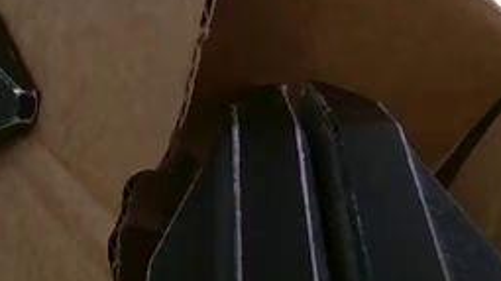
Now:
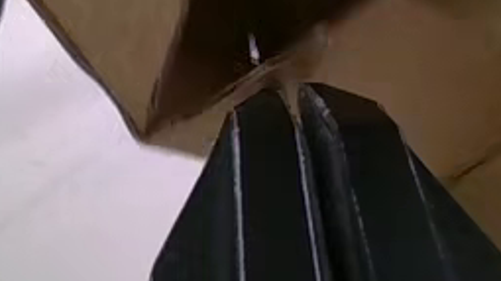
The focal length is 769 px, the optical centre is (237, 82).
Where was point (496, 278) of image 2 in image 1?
on the gripper
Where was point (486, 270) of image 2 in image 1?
on the gripper
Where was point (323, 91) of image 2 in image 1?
on the gripper
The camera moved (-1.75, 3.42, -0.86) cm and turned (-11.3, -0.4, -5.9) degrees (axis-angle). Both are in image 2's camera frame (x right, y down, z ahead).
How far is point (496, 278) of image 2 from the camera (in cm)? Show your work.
In image 1: it moves with the camera, so can't triangulate
Depth ≈ 6.5 cm
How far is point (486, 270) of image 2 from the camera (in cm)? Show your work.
In image 1: it moves with the camera, so can't triangulate
Depth ≈ 6.5 cm
